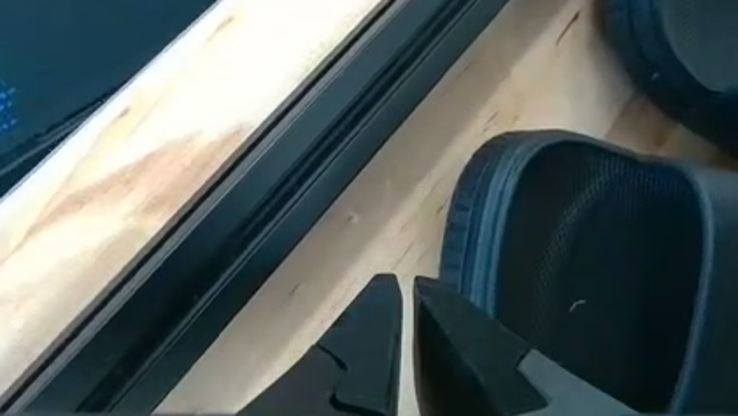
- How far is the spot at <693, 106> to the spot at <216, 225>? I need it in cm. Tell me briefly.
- roughly 16.6 cm
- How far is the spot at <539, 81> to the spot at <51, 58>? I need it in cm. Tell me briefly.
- roughly 38.9 cm
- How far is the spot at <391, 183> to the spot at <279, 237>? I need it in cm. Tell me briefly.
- roughly 4.4 cm
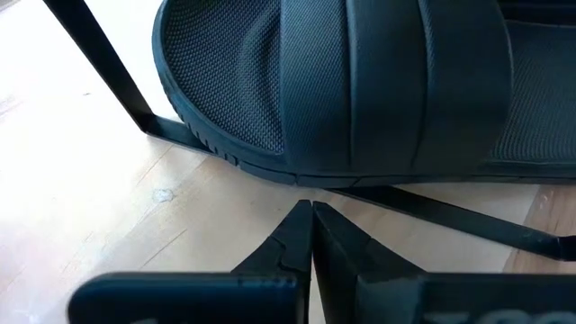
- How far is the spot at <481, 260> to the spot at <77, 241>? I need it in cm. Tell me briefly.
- roughly 17.5 cm
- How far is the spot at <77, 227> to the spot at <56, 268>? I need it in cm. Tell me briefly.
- roughly 1.8 cm
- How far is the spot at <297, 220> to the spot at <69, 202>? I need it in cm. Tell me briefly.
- roughly 11.1 cm
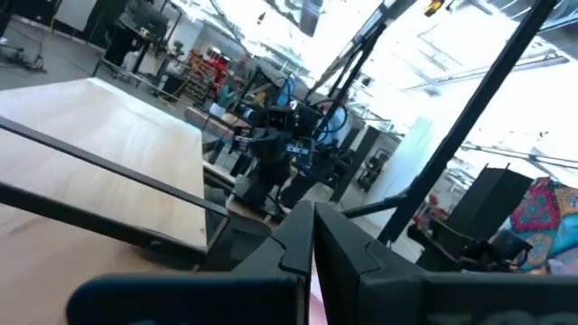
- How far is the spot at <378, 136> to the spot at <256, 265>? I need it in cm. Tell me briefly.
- roughly 425.7 cm
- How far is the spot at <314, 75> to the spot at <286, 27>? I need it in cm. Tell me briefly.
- roughly 75.3 cm
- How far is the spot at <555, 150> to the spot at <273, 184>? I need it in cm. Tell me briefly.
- roughly 334.7 cm
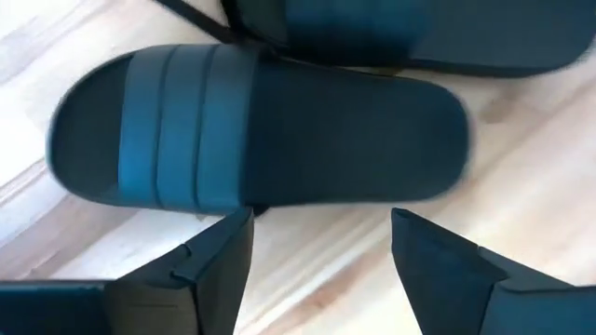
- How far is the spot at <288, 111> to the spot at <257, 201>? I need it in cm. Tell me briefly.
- roughly 5.1 cm
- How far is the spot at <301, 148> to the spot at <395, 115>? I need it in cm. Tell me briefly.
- roughly 6.4 cm
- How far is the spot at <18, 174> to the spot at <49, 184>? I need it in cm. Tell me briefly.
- roughly 2.2 cm
